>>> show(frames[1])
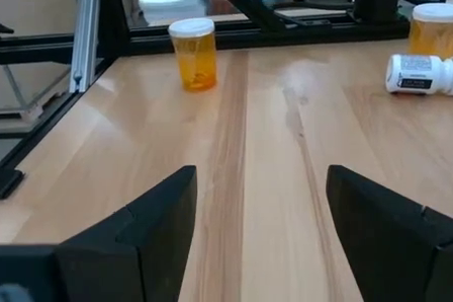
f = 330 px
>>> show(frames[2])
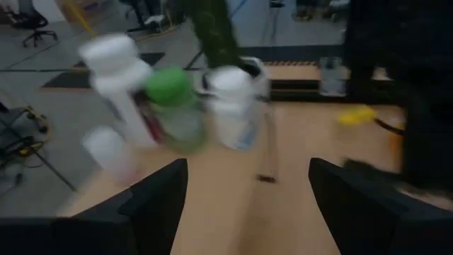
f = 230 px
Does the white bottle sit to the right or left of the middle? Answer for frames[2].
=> left
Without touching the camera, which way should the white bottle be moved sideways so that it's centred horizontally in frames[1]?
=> left
